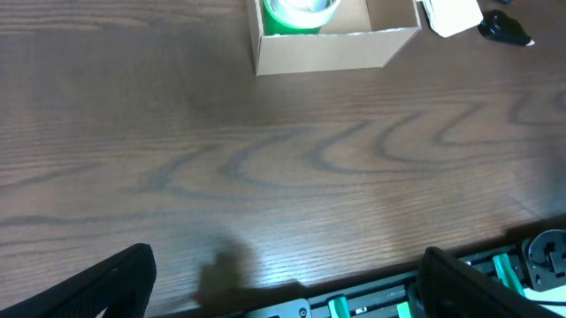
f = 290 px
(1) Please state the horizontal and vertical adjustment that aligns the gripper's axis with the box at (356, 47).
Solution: right: 0.087 metres, then up: 0.041 metres
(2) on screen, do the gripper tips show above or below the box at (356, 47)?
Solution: below
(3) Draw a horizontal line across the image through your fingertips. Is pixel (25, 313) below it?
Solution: yes
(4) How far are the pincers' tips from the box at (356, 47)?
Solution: 0.321 metres
